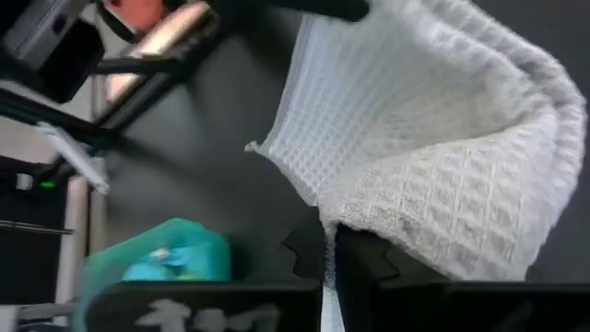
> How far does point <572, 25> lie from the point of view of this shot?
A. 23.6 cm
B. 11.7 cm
A. 23.6 cm
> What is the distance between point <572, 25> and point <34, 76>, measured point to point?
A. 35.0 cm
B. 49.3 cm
A. 35.0 cm
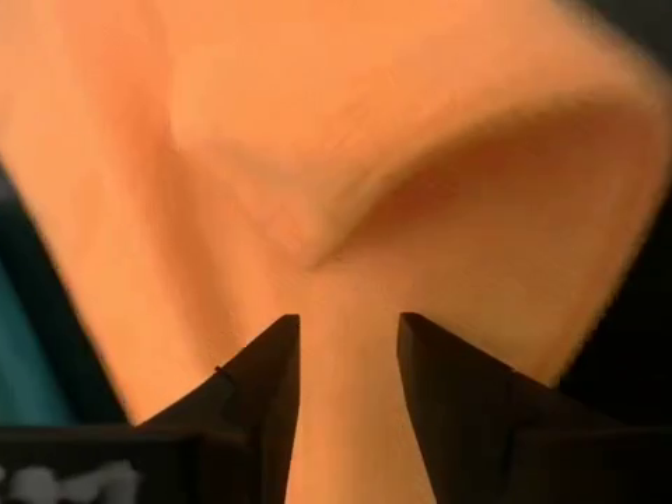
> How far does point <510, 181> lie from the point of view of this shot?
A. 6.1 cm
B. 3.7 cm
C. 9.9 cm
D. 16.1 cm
C. 9.9 cm
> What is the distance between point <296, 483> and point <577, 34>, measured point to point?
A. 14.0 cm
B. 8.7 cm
A. 14.0 cm
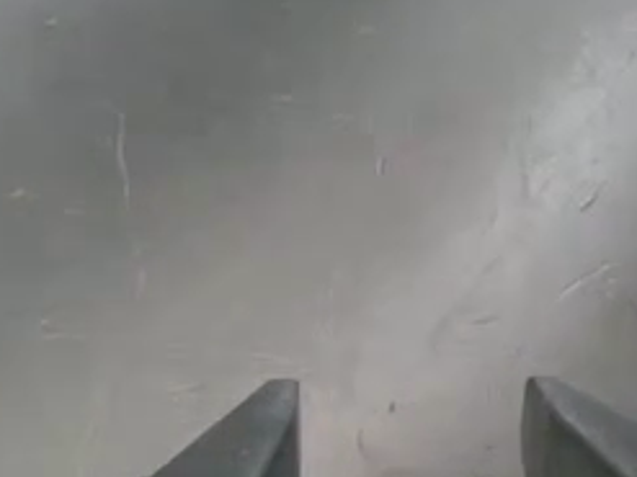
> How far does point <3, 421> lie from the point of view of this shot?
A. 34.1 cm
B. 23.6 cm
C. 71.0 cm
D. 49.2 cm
B. 23.6 cm
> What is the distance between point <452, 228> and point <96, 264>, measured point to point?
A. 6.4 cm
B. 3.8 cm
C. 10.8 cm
C. 10.8 cm
